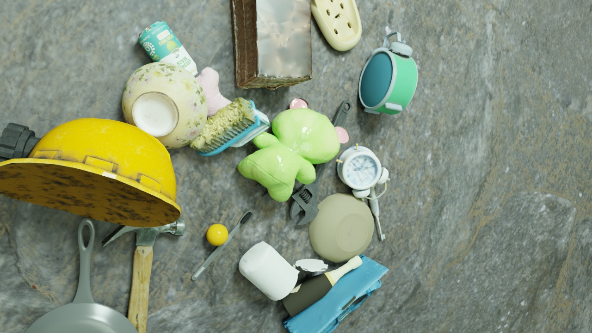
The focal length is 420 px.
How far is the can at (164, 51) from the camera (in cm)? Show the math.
Opposite edges: (155, 21), (195, 75)
Physical size across the line of sight ≈ 11.2 cm
Size in the image = √((195 − 155)² + (75 − 21)²) = 67 px
Depth = focal length × physical size ÷ size in the image = 420 × 11.2 ÷ 67 = 70.2 cm
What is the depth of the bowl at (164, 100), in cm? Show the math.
Opposite edges: (167, 63), (167, 148)
Physical size across the line of sight ≈ 13.8 cm
Size in the image = 148 − 63 = 85 px
Depth = focal length × physical size ÷ size in the image = 420 × 13.8 ÷ 85 = 68.2 cm
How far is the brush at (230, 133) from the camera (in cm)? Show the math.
Opposite edges: (197, 151), (258, 109)
Physical size across the line of sight ≈ 13.1 cm
Size in the image = √((258 − 197)² + (151 − 109)²) = 74 px
Depth = focal length × physical size ÷ size in the image = 420 × 13.1 ÷ 74 = 74.4 cm
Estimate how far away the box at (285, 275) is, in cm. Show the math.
Opposite edges: (238, 263), (326, 268)
Physical size across the line of sight ≈ 17.3 cm
Size in the image = √((326 − 238)² + (268 − 263)²) = 88 px
Depth = focal length × physical size ÷ size in the image = 420 × 17.3 ÷ 88 = 82.6 cm
